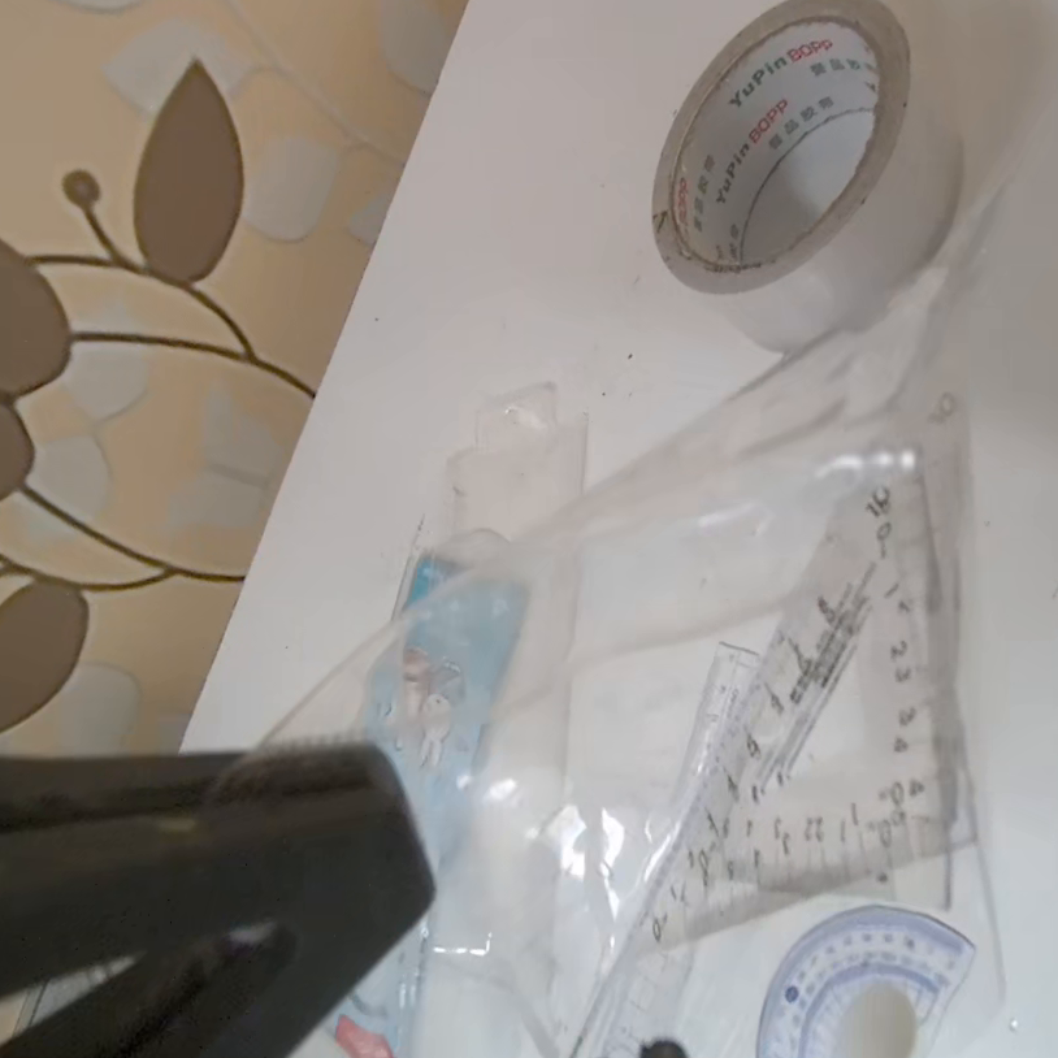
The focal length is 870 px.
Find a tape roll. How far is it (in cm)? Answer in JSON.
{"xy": [806, 178], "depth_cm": 33.5}
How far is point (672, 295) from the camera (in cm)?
36.4
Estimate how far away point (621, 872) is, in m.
0.33
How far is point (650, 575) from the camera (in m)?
0.34
